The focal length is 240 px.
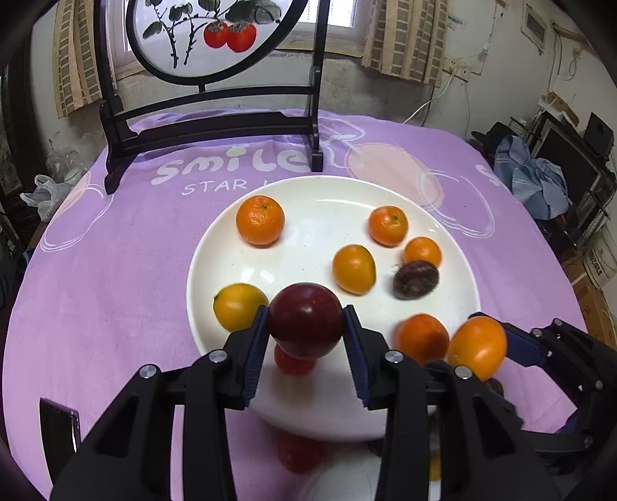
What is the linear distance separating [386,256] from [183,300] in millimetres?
200

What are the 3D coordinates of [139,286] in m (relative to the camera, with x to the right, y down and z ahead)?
(-0.162, 0.032, 0.189)

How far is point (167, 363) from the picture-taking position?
0.153 metres

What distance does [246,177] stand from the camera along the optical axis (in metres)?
0.291

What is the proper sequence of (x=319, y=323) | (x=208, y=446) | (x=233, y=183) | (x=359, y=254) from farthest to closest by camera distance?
(x=233, y=183) → (x=359, y=254) → (x=319, y=323) → (x=208, y=446)

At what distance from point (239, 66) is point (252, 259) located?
0.842 ft

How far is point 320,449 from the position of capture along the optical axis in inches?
4.62

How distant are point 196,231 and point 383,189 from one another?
0.214 m

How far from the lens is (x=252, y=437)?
0.422ft

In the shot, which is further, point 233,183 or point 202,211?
point 233,183

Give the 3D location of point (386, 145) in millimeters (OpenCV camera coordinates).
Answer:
(145, -193, 373)

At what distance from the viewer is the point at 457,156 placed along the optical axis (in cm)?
39.7

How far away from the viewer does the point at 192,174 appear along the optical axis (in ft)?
0.965

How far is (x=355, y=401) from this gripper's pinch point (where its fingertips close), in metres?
0.081

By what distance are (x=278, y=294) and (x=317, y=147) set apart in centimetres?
27.6

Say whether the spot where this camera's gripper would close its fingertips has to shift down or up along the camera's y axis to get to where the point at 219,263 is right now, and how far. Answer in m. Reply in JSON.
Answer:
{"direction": "up", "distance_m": 0.027}

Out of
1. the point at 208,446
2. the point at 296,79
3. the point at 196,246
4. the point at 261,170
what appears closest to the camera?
the point at 208,446

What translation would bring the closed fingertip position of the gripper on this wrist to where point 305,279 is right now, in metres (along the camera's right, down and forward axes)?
(0.001, -0.012, 0.078)

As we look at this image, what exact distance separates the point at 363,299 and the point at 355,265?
38mm

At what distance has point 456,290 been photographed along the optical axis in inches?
7.71

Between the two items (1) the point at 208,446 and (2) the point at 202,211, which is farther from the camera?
(2) the point at 202,211

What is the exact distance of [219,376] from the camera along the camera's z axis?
7.0cm

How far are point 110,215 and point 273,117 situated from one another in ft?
0.932

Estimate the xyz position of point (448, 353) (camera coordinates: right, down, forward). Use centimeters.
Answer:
(7.7, 5.3, 10.2)

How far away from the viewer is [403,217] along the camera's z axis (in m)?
0.226

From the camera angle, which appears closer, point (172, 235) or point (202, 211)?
point (172, 235)

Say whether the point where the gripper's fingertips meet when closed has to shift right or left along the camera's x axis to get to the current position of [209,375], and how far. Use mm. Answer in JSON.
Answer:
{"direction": "left", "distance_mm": 31}
